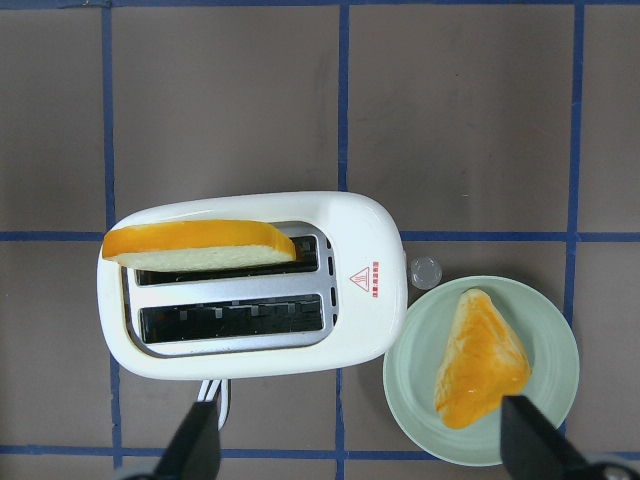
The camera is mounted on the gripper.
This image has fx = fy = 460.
1. If the camera pans steadily, which direction, right or left, keeps the grey knob in view the longest?
(A) right (B) left
(A) right
2. Suppose someone nudged the grey knob closer to the gripper. In the camera's view, would it shift left or right?
(A) left (B) right
(A) left
